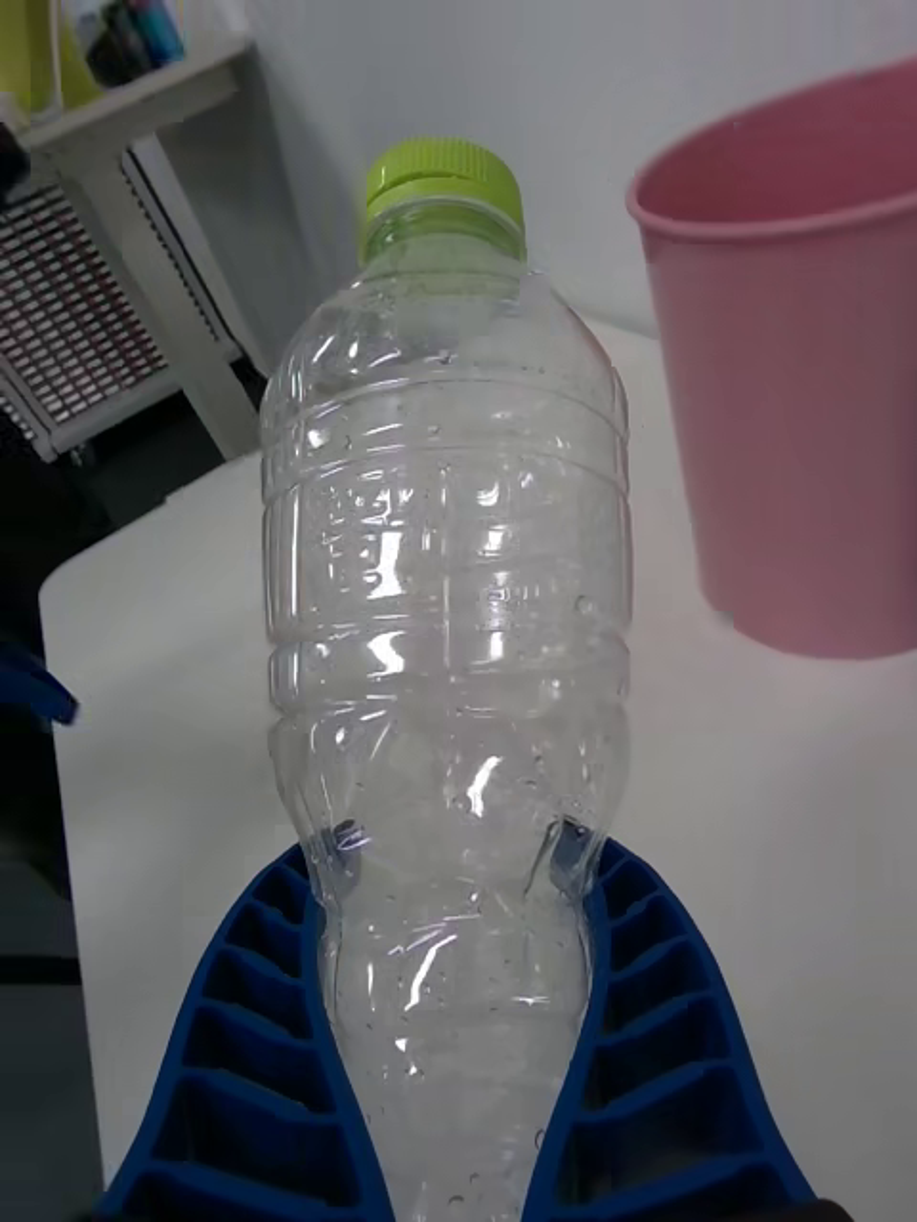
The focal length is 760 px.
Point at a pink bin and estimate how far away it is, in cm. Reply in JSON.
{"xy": [803, 401], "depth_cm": 28.8}
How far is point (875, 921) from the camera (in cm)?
29.0
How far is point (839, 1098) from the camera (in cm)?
25.5
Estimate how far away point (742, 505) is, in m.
0.342
